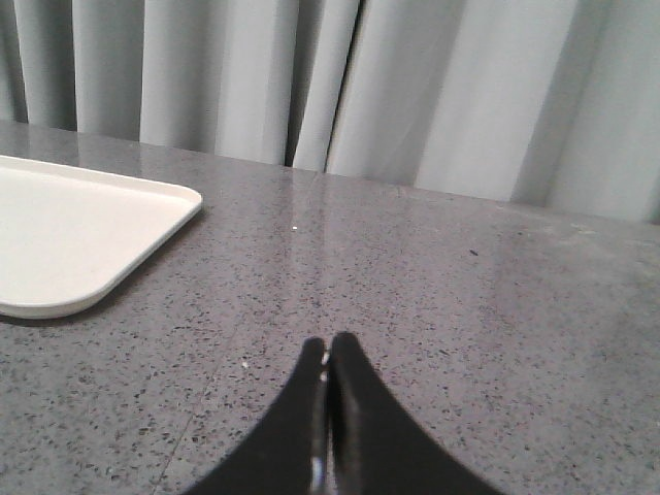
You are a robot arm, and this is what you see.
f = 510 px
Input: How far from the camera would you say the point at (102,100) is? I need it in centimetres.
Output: 66.9 centimetres
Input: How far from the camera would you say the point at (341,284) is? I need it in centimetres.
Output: 36.7 centimetres
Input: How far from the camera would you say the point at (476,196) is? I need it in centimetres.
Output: 65.0 centimetres
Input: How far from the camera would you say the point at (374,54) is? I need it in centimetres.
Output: 58.4 centimetres
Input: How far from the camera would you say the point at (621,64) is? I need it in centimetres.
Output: 59.6 centimetres
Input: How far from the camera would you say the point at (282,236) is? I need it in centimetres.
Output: 43.5 centimetres
